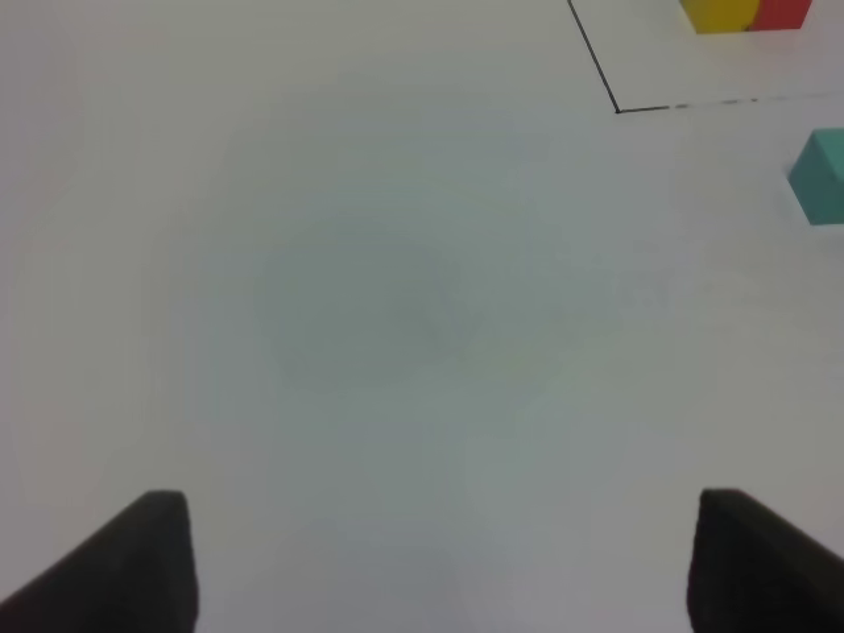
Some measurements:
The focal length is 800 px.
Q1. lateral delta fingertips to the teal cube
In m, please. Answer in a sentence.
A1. I need to move sideways to line up with the teal cube, and the move is 0.221m to the right.

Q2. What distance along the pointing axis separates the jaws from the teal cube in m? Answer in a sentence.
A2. Only counting the approach direction, the teal cube is forward of the fingertip plane by 0.357m.

